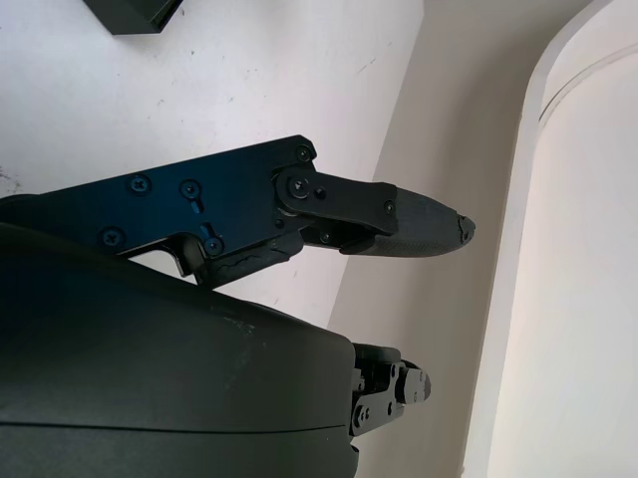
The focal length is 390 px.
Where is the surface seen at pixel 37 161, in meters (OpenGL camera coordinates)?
(-0.153, 0.041, -0.205)

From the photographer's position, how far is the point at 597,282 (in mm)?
781

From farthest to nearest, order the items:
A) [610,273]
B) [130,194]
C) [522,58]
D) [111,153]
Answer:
[522,58] → [610,273] → [111,153] → [130,194]

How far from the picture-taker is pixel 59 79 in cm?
20.7

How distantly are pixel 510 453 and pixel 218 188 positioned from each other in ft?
2.818

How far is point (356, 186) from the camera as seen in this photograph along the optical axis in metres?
0.095

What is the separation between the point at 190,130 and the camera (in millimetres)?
299

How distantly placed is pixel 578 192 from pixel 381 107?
0.497 metres

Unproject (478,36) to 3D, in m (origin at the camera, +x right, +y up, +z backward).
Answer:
(0.375, 0.508, -0.968)

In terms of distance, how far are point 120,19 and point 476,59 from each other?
0.948m

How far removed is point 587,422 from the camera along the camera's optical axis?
2.340ft

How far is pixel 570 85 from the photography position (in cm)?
90.7

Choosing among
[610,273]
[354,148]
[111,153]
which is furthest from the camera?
[610,273]

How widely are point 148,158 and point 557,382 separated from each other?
0.813m

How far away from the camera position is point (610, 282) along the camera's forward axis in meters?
0.774

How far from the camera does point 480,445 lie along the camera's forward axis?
1.933ft

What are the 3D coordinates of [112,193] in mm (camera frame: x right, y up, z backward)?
(-37, 8, -68)

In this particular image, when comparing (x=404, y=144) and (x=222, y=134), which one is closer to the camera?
(x=222, y=134)

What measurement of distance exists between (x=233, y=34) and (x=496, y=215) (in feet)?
2.358

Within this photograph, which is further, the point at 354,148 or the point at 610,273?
the point at 610,273

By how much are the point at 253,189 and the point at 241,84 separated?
0.294 m

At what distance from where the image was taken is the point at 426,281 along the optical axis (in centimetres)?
86.0

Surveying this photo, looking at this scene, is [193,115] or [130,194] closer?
[130,194]
